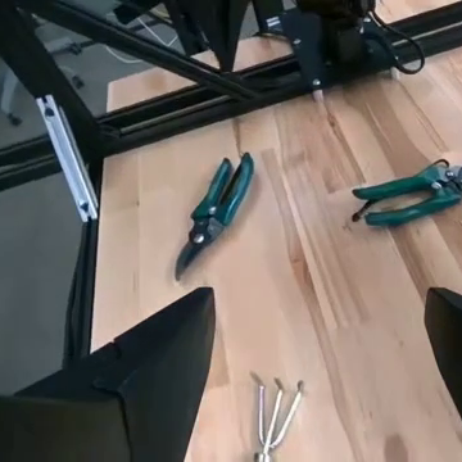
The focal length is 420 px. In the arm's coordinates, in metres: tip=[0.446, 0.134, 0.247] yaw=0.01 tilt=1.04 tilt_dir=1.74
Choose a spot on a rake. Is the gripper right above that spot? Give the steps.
Rake: pixel (275, 411)
Going straight down, the gripper lands: below the picture
Gap right in the picture ≈ -0.088 m
Gap up in the picture ≈ 0.040 m
Picture right, in the arm's axes = (cos(yaw), sin(yaw)) = (cos(0.01), sin(0.01)) = (1.000, 0.010)
Picture up, in the arm's axes = (-sin(yaw), cos(yaw)) = (-0.010, 1.000)
Move = gap right × picture right + gap up × picture up = -0.088 × (1.000, 0.010) + 0.040 × (-0.010, 1.000) = (-0.088, 0.039) m
New position = tip + move = (0.446, 0.134) + (-0.088, 0.039) = (0.358, 0.173) m
Distance to move = √((-0.088)² + 0.039²) = 0.096 m
Lined up (within 0.02 m)? 0.096 ≥ 0.02, so no
